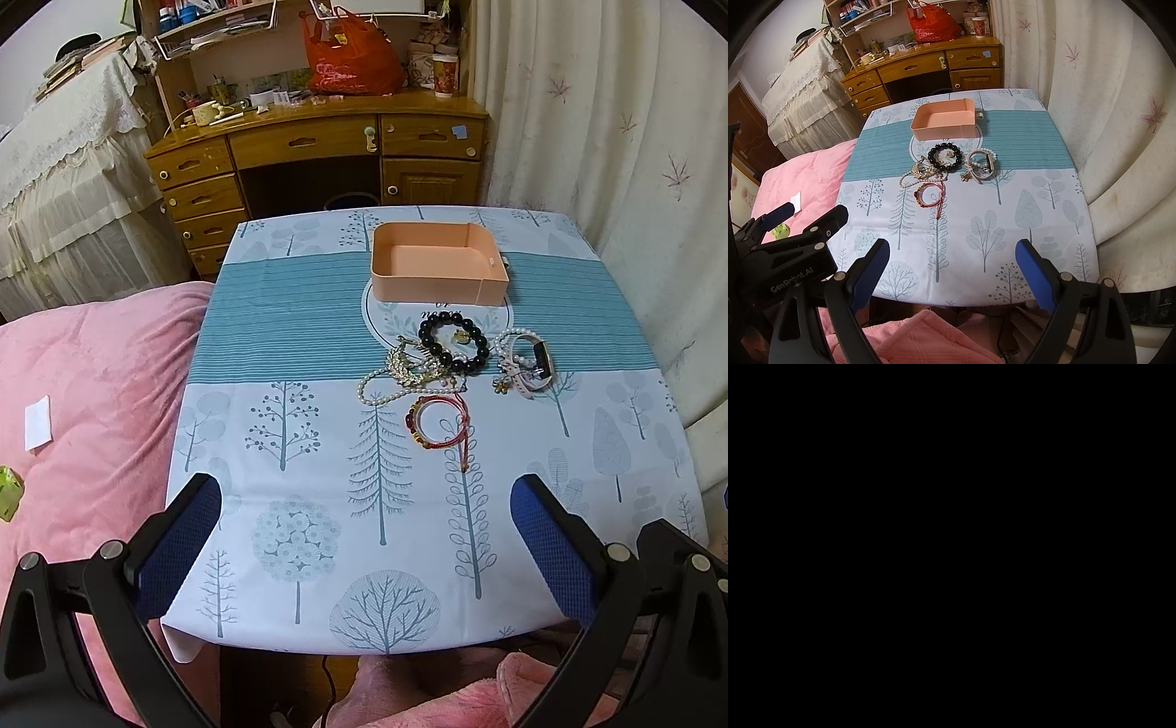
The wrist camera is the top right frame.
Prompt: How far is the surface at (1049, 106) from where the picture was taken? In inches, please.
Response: 17.4 in

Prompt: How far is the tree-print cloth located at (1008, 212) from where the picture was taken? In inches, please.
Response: 13.1 in

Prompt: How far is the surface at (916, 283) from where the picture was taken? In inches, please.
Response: 11.8 in

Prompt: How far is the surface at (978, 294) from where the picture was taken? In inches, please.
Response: 10.7 in

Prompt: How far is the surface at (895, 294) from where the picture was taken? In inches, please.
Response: 11.5 in

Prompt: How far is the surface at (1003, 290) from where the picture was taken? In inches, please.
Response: 10.5 in

